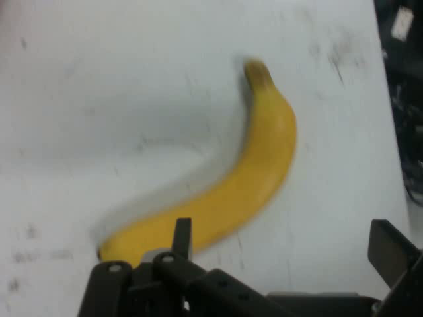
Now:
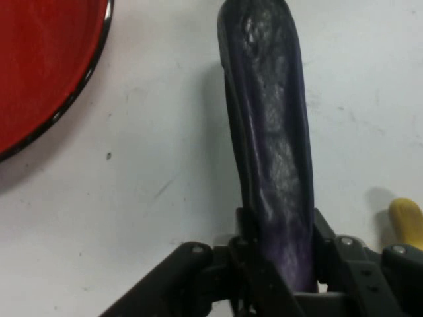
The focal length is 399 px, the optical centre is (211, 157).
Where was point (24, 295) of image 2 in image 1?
out of view
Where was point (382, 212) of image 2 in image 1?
[246, 81]
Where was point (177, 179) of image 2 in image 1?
[84, 66]
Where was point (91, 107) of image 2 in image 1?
[6, 11]
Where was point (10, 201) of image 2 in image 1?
out of view
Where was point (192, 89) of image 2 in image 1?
out of view
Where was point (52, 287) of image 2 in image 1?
out of view
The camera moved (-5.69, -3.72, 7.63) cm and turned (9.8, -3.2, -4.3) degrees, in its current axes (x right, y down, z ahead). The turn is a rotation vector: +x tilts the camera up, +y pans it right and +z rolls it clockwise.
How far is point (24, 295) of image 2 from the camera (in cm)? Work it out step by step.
Match in image 1: out of view, so can't triangulate
Estimated depth ≈ 24.8 cm
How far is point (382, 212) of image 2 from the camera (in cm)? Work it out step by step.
Match in image 1: (246, 81)
Lens distortion: small
Without the rotation = (246, 81) rotated by (-9.8, 3.2, 4.3) degrees = (271, 153)
Shift in x = 271 - 382 = -111 px
Pixels from centre = 271 - 211 = 60 px
Depth = (focal length · move right - pixels from centre · move ahead) / shift = (399 · (-5.69) - 60 · 7.63) / (-111) = (-2270.31 - 457.8) / (-111) = -2728.11 / (-111) = 24.6 cm
